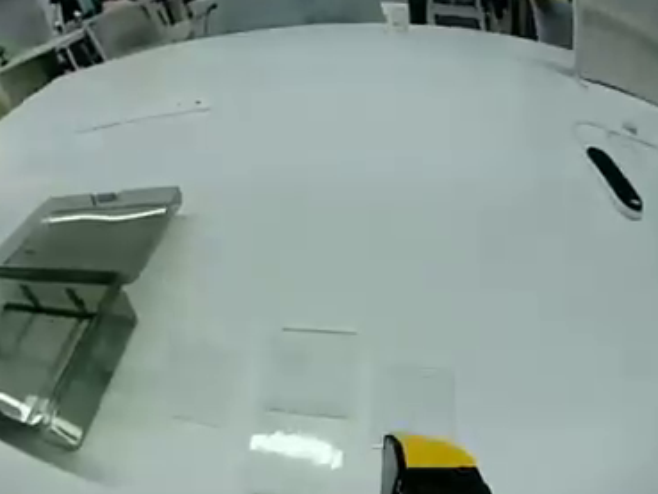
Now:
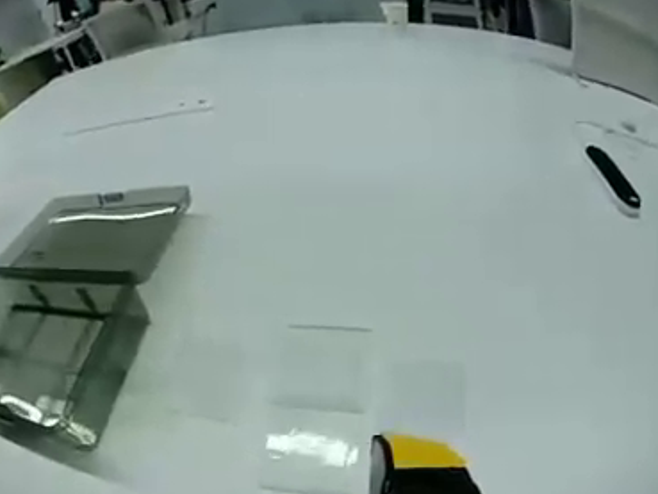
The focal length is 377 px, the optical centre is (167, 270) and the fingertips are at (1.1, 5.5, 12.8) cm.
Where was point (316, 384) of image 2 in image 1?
[304, 386]
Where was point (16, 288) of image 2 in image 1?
[8, 287]
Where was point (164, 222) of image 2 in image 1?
[154, 222]
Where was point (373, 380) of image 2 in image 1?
[361, 383]
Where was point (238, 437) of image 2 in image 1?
[223, 439]
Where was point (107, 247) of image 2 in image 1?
[97, 247]
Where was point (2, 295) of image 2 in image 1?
out of view
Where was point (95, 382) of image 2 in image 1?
[79, 381]
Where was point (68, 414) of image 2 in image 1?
[52, 412]
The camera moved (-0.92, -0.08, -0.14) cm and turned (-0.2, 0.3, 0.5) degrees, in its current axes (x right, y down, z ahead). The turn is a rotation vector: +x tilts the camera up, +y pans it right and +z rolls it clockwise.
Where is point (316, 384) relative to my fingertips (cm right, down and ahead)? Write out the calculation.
In image 1: (304, 386)
Lens distortion: too large to triangulate
Estimated depth ≈ 20.4 cm
Right of the camera ≈ 8.9 cm
Down from the camera ≈ 6.8 cm
Offset = (right, down, depth) - fingertips = (8.9, 6.8, 20.4) - (1.1, 5.5, 12.8) = (7.8, 1.3, 7.6) cm
Would the fingertips close on that exact spot? no
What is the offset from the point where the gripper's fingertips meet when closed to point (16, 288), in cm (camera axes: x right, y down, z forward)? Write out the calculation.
In image 1: (8, 287)
Lens distortion: too large to triangulate
Estimated depth ≈ 32.1 cm
Right of the camera ≈ -13.6 cm
Down from the camera ≈ 1.6 cm
Offset = (right, down, depth) - fingertips = (-13.6, 1.6, 32.1) - (1.1, 5.5, 12.8) = (-14.7, -3.9, 19.3) cm
Would the fingertips close on that exact spot? no
